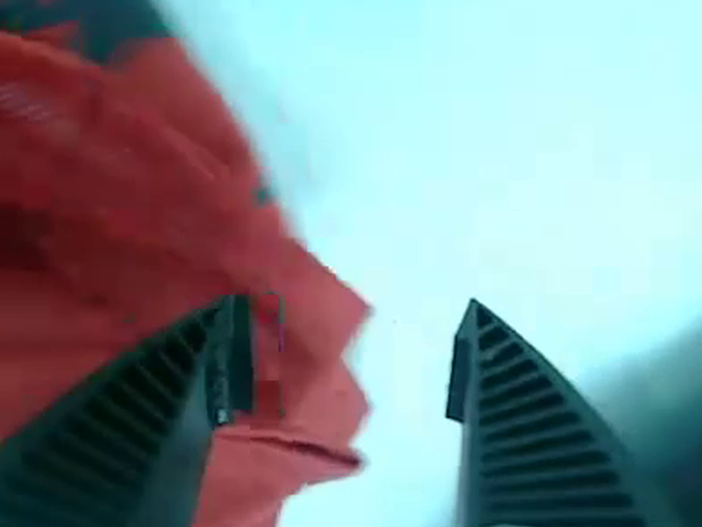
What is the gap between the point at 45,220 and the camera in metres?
0.159

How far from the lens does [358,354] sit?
19.1cm

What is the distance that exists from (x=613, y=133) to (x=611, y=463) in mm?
115

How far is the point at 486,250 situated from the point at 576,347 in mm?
36

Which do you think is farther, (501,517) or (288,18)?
(288,18)

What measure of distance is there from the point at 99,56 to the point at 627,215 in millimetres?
128

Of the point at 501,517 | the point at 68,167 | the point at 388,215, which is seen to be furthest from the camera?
the point at 388,215

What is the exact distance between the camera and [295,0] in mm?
165

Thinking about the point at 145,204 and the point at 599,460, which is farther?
the point at 145,204

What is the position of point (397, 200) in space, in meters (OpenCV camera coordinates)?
(0.011, -0.014, 0.183)

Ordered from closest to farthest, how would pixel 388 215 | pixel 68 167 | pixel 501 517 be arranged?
1. pixel 501 517
2. pixel 68 167
3. pixel 388 215

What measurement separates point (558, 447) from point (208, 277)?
0.088 meters

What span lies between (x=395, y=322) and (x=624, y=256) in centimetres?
5.9

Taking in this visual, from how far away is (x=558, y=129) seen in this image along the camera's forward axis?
7.42 inches

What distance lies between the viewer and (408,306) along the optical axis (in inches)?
7.52

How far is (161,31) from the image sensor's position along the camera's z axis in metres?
0.150

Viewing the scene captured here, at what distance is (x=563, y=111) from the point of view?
188mm

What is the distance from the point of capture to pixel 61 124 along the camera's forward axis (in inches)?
5.85

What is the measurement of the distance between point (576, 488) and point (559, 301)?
4.49 inches

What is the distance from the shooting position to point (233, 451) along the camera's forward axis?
170mm

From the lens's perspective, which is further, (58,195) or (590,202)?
(590,202)

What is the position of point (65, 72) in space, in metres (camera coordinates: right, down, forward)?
(-0.052, -0.035, 0.143)

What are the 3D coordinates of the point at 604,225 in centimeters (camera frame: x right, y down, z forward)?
(6.1, -0.9, 19.9)
